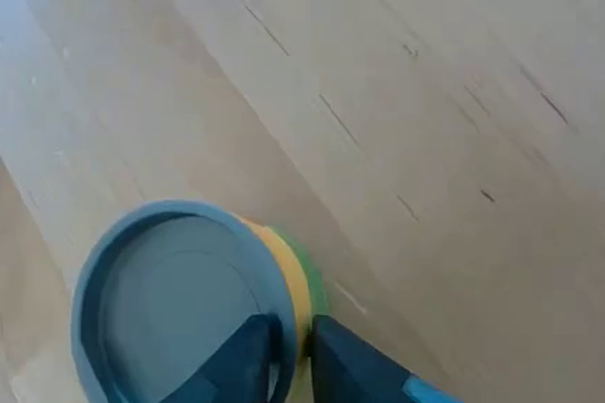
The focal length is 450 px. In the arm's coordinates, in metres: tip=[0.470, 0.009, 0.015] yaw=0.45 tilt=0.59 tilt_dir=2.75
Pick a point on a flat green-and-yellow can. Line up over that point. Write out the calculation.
Flat green-and-yellow can: pixel (179, 300)
Spot straight below the gripper: (286, 334)
Error right in the image ≈ -0.027 m
Error up in the image ≈ 0.009 m
Image right, in the arm's axes = (cos(yaw), sin(yaw)) = (cos(0.45), sin(0.45)) = (0.900, 0.435)
Image up, in the arm's axes = (-sin(yaw), cos(yaw)) = (-0.435, 0.900)
Move = error right × image right + error up × image up = -0.027 × (0.900, 0.435) + 0.009 × (-0.435, 0.900) = (-0.028, -0.004) m
Target = tip + move = (0.470, 0.009) + (-0.028, -0.004) = (0.442, 0.005) m
Length of the move = √((-0.028)² + (-0.004)²) = 0.028 m
Lined up already (within 0.02 m)? 0.028 ≥ 0.02, so no
